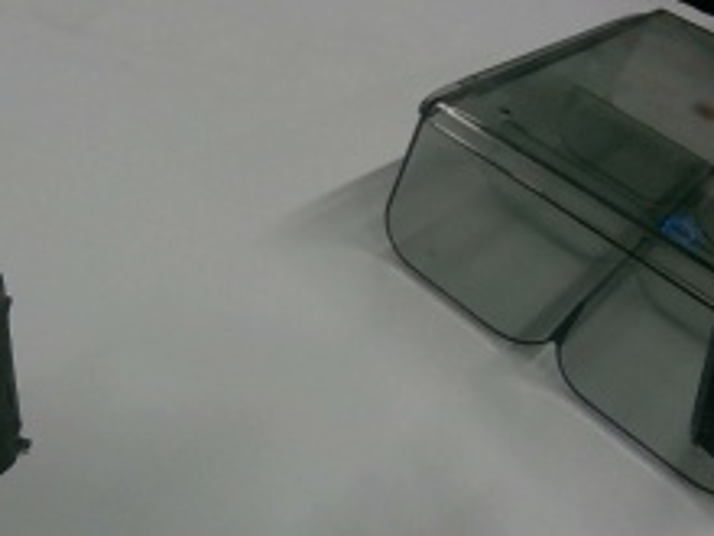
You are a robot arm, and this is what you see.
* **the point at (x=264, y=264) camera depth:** 8 in
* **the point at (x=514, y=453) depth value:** 7 in
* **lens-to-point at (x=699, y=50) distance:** 12 in
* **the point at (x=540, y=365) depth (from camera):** 8 in
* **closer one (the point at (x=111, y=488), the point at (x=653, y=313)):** the point at (x=111, y=488)
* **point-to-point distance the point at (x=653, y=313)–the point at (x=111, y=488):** 5 in
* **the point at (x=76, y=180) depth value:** 8 in
